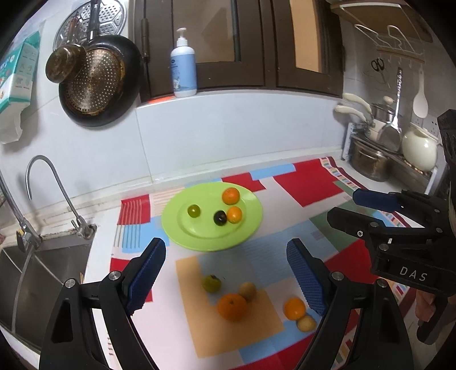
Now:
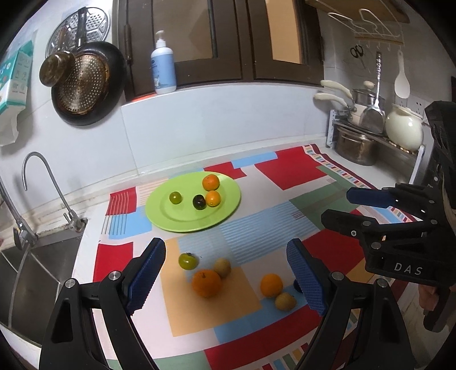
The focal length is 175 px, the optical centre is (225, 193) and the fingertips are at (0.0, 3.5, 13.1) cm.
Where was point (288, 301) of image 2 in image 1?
[310, 324]
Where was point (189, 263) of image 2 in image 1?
[214, 286]
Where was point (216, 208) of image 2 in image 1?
[237, 225]
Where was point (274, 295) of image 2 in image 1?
[297, 318]
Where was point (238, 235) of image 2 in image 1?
[261, 256]
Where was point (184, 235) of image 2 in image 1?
[206, 254]
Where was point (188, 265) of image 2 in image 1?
[212, 288]
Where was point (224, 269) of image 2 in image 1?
[249, 293]
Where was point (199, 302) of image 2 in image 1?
[225, 326]
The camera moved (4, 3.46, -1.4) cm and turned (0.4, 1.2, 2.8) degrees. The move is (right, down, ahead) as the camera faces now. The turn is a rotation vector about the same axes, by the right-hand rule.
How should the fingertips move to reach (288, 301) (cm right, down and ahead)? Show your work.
In image 1: (310, 324)
Lens distortion: too large to triangulate
Estimated depth ≈ 17.6 cm
Right of the camera ≈ 7.8 cm
Down from the camera ≈ 13.5 cm
From the fingertips = (right, down, depth) - fingertips = (7.8, 13.5, 17.6) - (0.0, 3.5, 13.1) = (7.8, 10.0, 4.5) cm
If I closed now, would that point be between the fingertips? no
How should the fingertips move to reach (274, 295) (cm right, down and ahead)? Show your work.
In image 1: (297, 318)
Lens distortion: too large to triangulate
Estimated depth ≈ 19.3 cm
Right of the camera ≈ 6.3 cm
Down from the camera ≈ 13.3 cm
From the fingertips = (right, down, depth) - fingertips = (6.3, 13.3, 19.3) - (0.0, 3.5, 13.1) = (6.3, 9.8, 6.2) cm
If I closed now, would that point be between the fingertips? no
